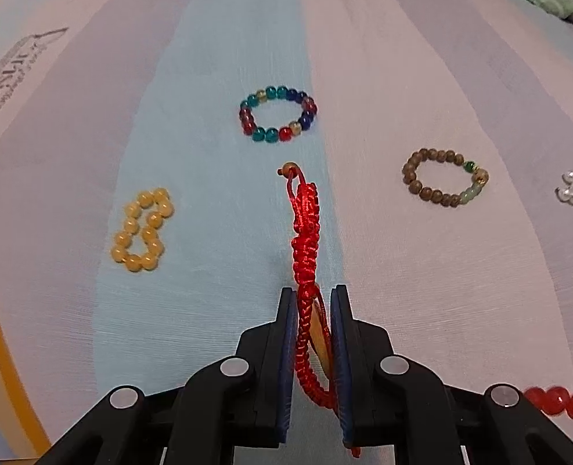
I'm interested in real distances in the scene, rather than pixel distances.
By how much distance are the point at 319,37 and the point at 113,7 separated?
0.32 m

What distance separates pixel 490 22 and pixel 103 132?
0.55 m

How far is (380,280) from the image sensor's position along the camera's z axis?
198 millimetres

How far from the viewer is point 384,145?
0.830ft

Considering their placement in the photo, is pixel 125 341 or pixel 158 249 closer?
pixel 125 341

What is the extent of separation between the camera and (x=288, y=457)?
15.3 centimetres

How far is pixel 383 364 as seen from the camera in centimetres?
7.8

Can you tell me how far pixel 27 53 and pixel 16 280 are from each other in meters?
0.36

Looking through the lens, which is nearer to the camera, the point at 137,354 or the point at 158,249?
the point at 137,354

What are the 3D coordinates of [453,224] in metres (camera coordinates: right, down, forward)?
(0.110, -0.004, 0.219)

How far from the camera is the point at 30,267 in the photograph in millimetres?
196

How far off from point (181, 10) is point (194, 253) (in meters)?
0.35

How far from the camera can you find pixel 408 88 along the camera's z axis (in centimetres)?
29.5

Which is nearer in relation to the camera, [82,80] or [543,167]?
[543,167]

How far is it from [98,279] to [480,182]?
10.51 inches

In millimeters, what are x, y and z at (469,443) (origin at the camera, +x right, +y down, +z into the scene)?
(40, 49, 63)

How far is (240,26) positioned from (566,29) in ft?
2.19

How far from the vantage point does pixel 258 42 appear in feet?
1.08

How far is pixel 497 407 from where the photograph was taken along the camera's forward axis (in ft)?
0.20

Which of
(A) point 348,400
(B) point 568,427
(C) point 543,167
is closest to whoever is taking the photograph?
(A) point 348,400

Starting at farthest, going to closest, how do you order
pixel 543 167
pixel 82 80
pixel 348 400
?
1. pixel 82 80
2. pixel 543 167
3. pixel 348 400

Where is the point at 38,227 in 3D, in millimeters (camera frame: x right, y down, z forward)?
(-177, -1, 210)

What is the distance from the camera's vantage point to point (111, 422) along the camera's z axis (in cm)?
6.1
